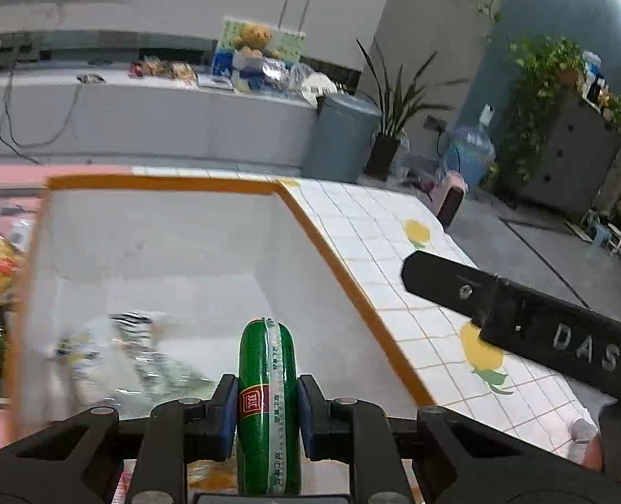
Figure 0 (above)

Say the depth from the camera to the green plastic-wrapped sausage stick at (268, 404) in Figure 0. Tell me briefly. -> 12 centimeters, roughly.
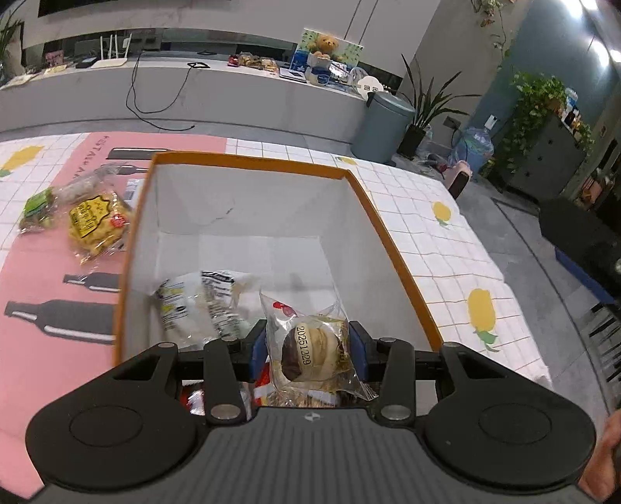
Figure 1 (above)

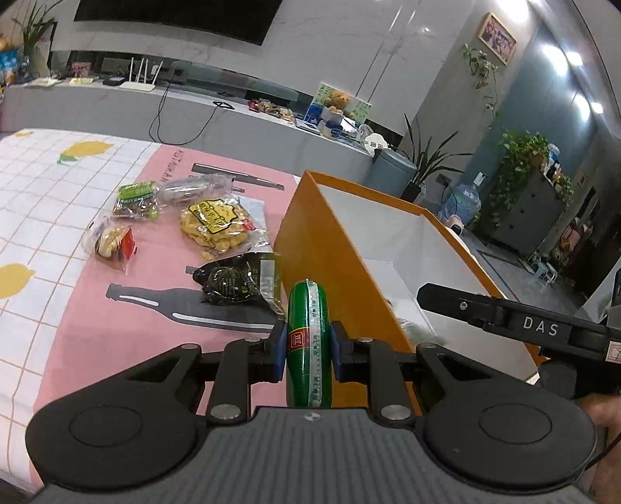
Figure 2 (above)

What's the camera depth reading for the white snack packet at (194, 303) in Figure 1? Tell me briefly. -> 22 centimeters, roughly.
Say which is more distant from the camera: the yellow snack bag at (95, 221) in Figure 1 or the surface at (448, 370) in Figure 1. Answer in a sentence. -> That's the yellow snack bag at (95, 221) in Figure 1.
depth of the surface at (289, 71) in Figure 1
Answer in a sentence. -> The surface at (289, 71) in Figure 1 sits about 138 centimeters away.
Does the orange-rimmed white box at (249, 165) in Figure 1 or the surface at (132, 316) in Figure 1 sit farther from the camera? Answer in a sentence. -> The orange-rimmed white box at (249, 165) in Figure 1 is the farther one.
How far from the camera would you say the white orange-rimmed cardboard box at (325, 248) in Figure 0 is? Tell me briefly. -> Approximately 29 centimeters.
